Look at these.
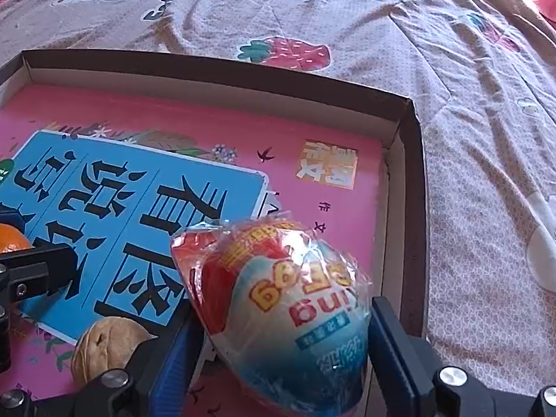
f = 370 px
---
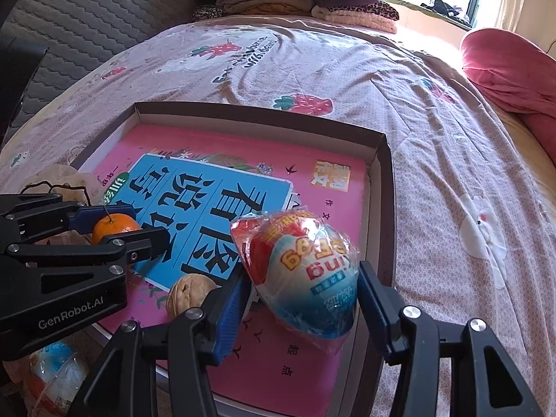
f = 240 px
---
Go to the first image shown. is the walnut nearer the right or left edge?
left
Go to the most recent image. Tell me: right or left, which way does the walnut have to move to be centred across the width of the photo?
right
